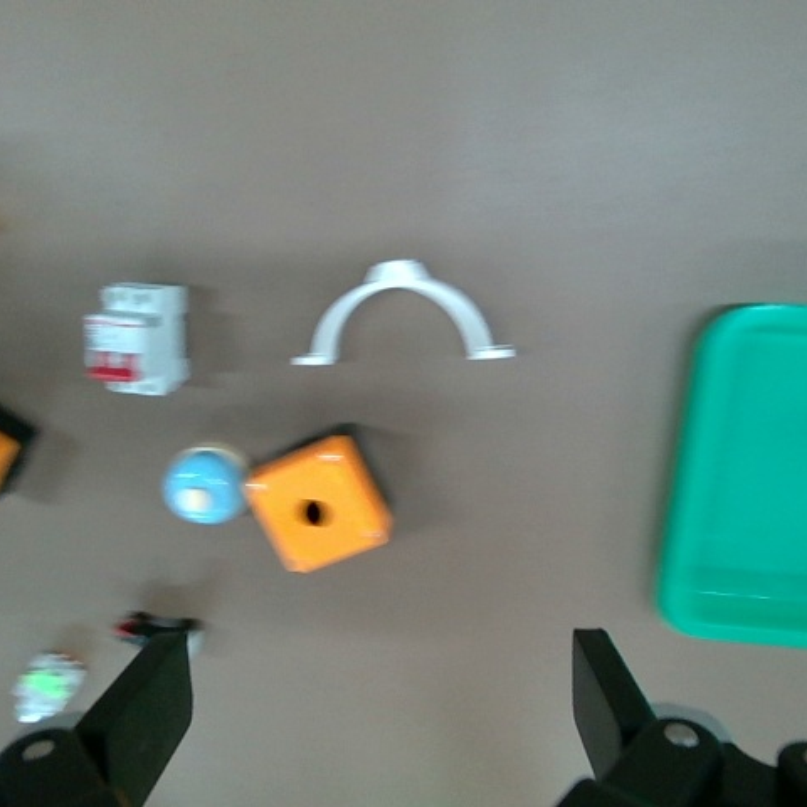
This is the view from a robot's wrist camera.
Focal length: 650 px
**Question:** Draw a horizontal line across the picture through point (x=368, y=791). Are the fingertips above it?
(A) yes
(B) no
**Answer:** A

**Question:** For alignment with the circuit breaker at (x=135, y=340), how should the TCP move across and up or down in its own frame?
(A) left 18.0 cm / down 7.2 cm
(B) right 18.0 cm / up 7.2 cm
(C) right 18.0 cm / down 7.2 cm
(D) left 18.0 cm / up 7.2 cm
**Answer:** D

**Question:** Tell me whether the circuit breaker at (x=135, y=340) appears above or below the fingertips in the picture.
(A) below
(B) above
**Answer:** B

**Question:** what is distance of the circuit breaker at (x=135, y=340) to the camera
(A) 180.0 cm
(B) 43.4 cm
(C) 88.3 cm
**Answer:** B

